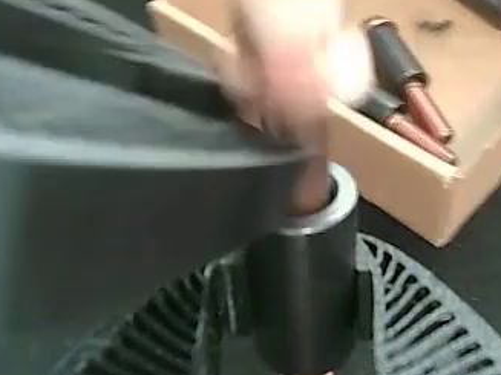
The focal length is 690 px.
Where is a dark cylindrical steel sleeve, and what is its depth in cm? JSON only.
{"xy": [301, 270], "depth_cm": 11.2}
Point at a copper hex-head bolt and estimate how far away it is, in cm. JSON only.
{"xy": [399, 68], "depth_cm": 30.4}
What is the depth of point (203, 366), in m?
0.096
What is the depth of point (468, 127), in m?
0.301
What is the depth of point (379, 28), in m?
0.321
